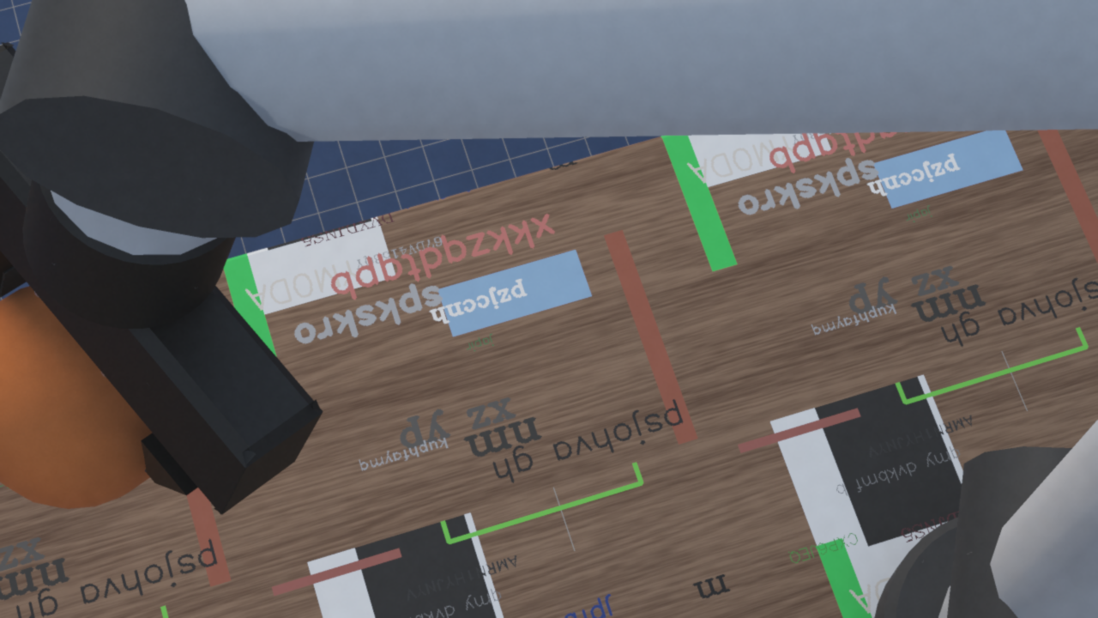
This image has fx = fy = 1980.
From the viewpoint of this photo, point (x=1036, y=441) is 837 millimetres away.
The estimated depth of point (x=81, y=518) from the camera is 818 millimetres.
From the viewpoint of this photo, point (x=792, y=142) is 886 millimetres away.
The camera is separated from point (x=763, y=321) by 854 millimetres.
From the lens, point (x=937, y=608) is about 774 millimetres away.
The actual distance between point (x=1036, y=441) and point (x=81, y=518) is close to 402 millimetres.
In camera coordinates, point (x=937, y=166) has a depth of 883 millimetres.
